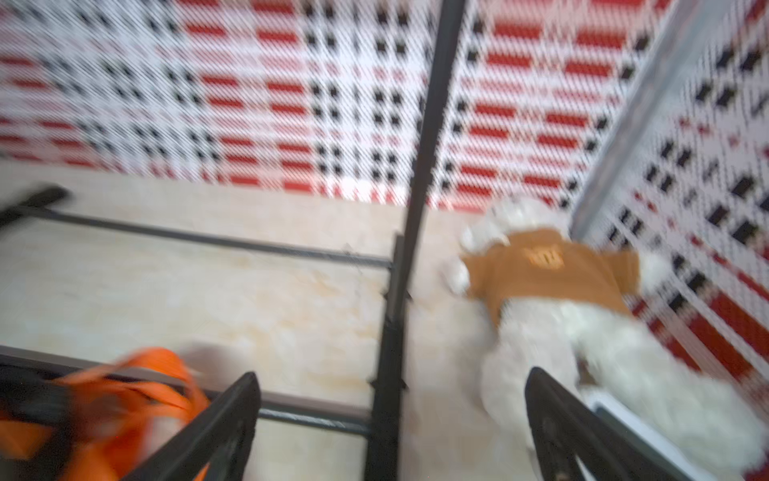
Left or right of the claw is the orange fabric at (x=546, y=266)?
Right

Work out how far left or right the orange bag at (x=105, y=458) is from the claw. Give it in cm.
19.1 cm to the left

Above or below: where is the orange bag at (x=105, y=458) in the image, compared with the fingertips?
Below

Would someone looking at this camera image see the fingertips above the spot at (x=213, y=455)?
Yes

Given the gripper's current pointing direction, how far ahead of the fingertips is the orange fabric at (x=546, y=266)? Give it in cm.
17.4 cm

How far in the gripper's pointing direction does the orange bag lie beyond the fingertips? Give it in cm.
3.6 cm

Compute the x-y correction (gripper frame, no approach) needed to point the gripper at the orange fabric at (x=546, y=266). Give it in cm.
16.1 cm to the right; 6.1 cm down

